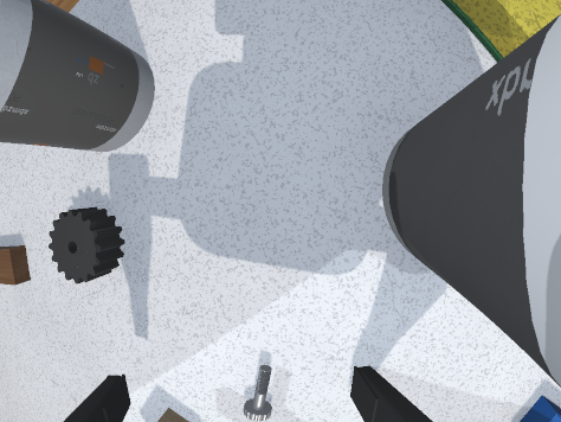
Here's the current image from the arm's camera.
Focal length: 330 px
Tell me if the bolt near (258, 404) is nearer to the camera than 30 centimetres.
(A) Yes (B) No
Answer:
A
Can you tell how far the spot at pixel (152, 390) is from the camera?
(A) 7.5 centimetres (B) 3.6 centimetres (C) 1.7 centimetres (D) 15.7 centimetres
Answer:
D
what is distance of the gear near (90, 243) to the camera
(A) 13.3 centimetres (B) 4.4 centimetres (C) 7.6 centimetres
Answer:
A
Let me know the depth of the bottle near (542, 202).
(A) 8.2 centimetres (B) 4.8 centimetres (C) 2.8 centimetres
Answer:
C
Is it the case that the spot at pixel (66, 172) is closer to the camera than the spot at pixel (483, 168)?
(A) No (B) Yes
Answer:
A
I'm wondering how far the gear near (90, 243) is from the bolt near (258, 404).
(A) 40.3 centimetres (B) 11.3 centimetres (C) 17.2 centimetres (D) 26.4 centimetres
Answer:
B
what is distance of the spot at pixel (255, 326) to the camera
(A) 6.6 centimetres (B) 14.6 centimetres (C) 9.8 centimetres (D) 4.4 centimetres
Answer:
B
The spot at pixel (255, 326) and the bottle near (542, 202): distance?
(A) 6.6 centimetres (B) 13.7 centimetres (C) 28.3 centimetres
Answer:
B
